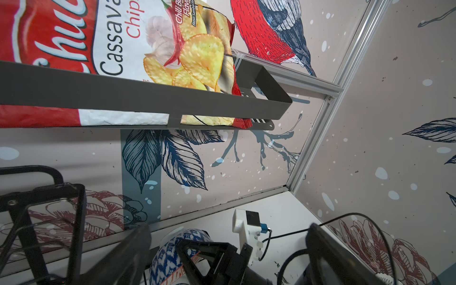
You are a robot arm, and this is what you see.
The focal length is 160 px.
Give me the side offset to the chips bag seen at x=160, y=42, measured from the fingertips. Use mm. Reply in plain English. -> The left/right gap between the gripper fingers and the chips bag seen at x=160, y=42 measures 77 mm left.
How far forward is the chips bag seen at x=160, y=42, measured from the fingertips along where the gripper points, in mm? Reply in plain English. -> For the fingertips to be even with the chips bag seen at x=160, y=42, the arm must advance 159 mm.
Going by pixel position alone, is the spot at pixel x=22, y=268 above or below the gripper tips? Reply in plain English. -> In the camera image, the spot at pixel x=22, y=268 is below the gripper tips.
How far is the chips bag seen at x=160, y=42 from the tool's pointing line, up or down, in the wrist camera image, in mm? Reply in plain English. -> In the gripper frame, the vertical correction needed to align with the chips bag seen at x=160, y=42 is 99 mm up.
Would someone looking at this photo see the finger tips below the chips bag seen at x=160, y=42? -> Yes.
